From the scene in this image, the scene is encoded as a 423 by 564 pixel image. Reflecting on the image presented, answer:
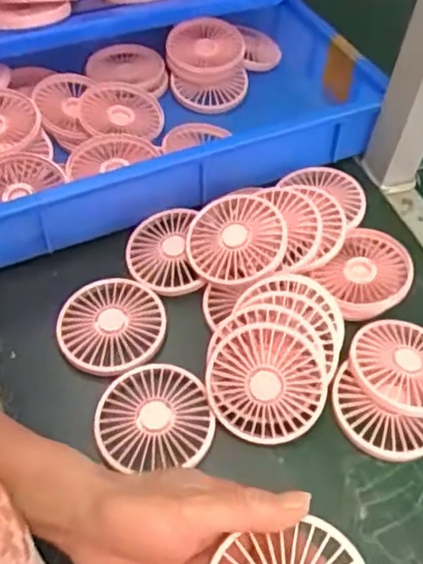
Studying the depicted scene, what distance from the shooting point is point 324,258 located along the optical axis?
1.699 feet

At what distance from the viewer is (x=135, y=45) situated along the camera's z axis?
682 mm

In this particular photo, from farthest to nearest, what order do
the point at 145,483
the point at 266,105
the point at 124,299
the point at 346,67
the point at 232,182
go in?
1. the point at 266,105
2. the point at 346,67
3. the point at 232,182
4. the point at 124,299
5. the point at 145,483

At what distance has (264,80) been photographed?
2.480 ft

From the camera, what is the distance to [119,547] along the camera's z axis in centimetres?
32.8

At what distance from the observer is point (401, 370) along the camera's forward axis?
1.528 ft

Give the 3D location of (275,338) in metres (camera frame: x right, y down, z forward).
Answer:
(0.048, 0.042, 0.448)

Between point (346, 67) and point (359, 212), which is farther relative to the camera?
point (346, 67)

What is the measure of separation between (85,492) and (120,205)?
0.269 meters

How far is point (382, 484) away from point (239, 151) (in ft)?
0.973

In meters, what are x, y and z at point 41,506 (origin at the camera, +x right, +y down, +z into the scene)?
(-0.092, 0.122, 0.341)

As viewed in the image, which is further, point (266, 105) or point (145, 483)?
point (266, 105)

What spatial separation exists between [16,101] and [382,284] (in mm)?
391

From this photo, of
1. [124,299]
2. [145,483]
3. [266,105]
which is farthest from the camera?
[266,105]

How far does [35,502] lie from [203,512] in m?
0.096

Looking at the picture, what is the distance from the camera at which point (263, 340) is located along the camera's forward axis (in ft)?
1.477

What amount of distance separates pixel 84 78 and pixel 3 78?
83mm

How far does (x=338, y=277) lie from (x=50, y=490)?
0.296m

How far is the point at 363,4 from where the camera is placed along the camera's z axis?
1248 millimetres

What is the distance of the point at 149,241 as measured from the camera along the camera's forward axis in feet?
1.772

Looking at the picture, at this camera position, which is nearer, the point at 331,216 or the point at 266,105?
the point at 331,216

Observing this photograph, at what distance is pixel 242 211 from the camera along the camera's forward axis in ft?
1.736

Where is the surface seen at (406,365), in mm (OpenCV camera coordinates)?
(153, 65, 468)
